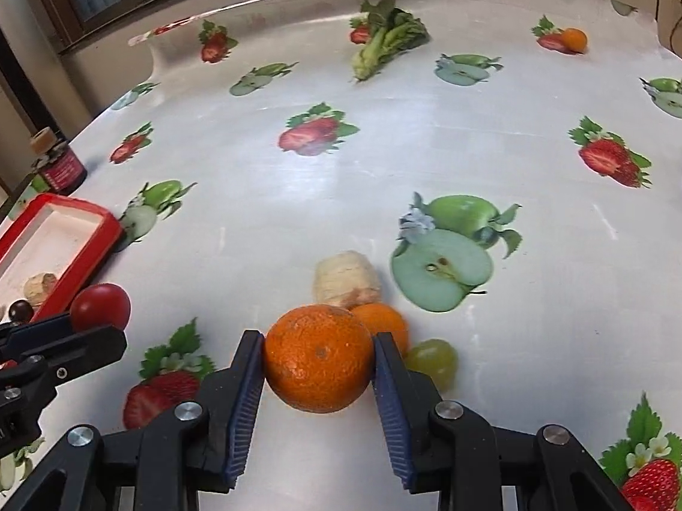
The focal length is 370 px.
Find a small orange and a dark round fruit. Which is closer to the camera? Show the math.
Small orange: at (317, 357), depth ≈ 10.5 cm
Dark round fruit: at (20, 310), depth ≈ 24.8 cm
Comparison: 10.5 < 24.8
Closer: small orange
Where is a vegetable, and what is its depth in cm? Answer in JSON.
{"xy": [397, 29], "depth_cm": 39.7}
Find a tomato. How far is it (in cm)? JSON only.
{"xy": [96, 305], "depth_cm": 16.0}
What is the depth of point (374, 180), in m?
0.27
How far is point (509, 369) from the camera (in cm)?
15.7
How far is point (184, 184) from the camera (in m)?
0.33
